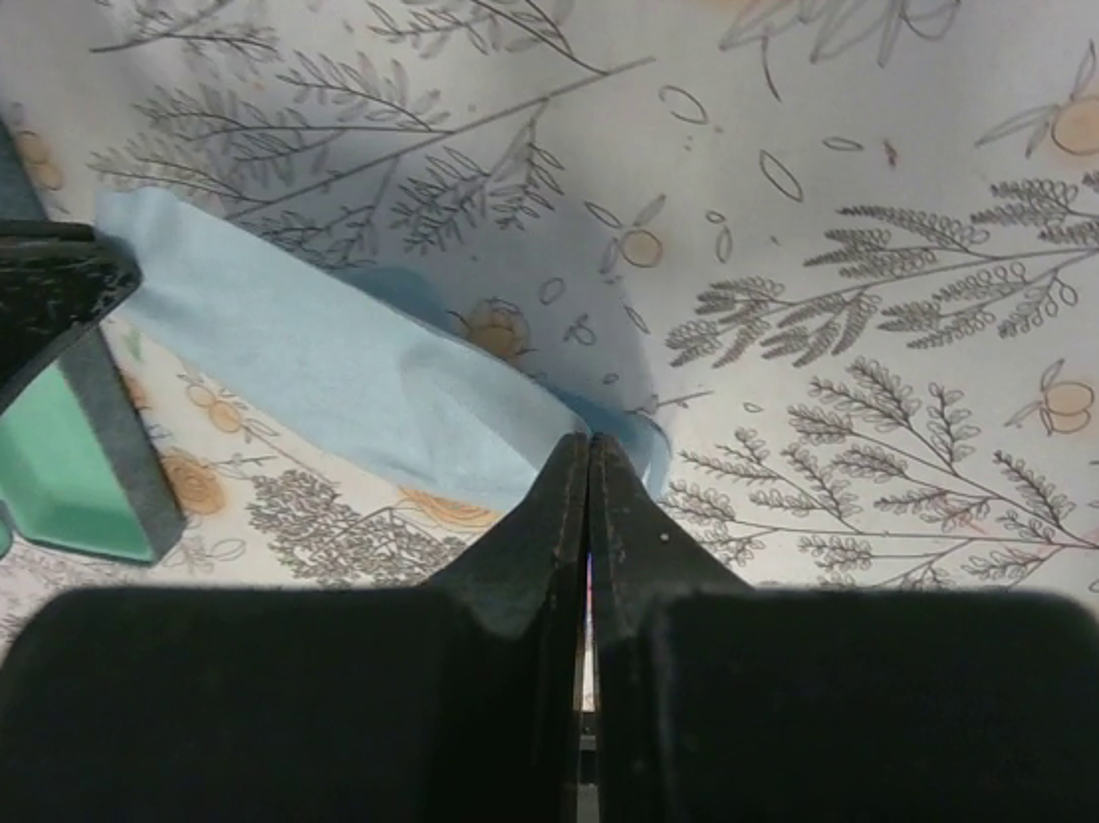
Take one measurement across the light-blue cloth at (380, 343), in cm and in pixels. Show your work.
True span ~ 4.7 cm
Opposite edges: (328, 448), (411, 282)
Span in pixels = sqrt((411 - 328)**2 + (448 - 282)**2) = 186 px
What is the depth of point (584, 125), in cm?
16.6
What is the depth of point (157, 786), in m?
0.029
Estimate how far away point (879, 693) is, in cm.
3.0
